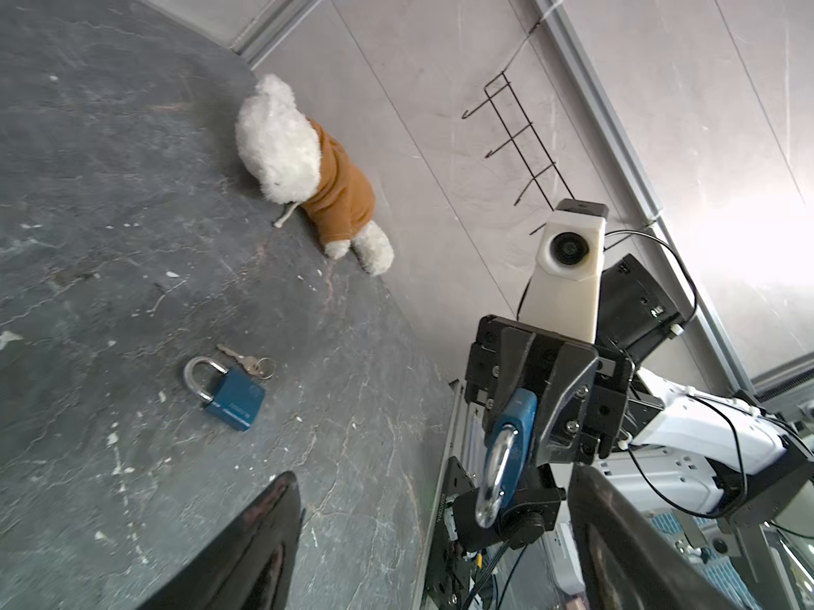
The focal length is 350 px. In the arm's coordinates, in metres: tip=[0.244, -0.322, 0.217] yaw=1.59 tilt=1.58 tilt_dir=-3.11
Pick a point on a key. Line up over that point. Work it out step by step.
Key: pixel (254, 367)
Spot straight below the gripper: below the image
Offset right in the image ~ -0.015 m
Offset up in the image ~ 0.199 m
Image right, in the arm's axes = (cos(yaw), sin(yaw)) = (cos(1.59), sin(1.59)) = (-0.019, 1.000)
Image up, in the arm's axes = (-sin(yaw), cos(yaw)) = (-1.000, -0.019)
Move = offset right * image right + offset up * image up = -0.015 * (-0.019, 1.000) + 0.199 * (-1.000, -0.019) = (-0.199, -0.019) m
Goal = tip + move = (0.244, -0.322) + (-0.199, -0.019) = (0.045, -0.341) m
Length of the move = sqrt((-0.199)**2 + (-0.019)**2) = 0.200 m
Lined up before the move (within 0.02 m)? 0.200 >= 0.02, so no
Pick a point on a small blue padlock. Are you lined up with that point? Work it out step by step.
Small blue padlock: pixel (237, 399)
Spot straight below the gripper: below the image
Offset right in the image ~ -0.013 m
Offset up in the image ~ 0.152 m
Image right, in the arm's axes = (cos(yaw), sin(yaw)) = (cos(1.59), sin(1.59)) = (-0.019, 1.000)
Image up, in the arm's axes = (-sin(yaw), cos(yaw)) = (-1.000, -0.019)
Move = offset right * image right + offset up * image up = -0.013 * (-0.019, 1.000) + 0.152 * (-1.000, -0.019) = (-0.152, -0.016) m
Goal = tip + move = (0.244, -0.322) + (-0.152, -0.016) = (0.092, -0.338) m
Length of the move = sqrt((-0.152)**2 + (-0.016)**2) = 0.153 m
Lined up (within 0.02 m)? 0.153 >= 0.02, so no
